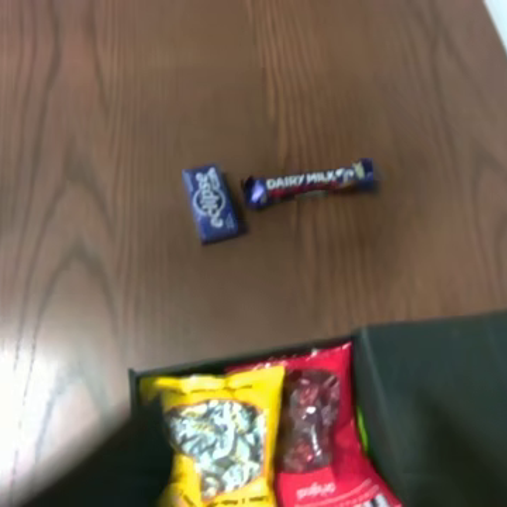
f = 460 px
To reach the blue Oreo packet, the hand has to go left.
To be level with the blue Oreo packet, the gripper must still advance 0.34 meters.
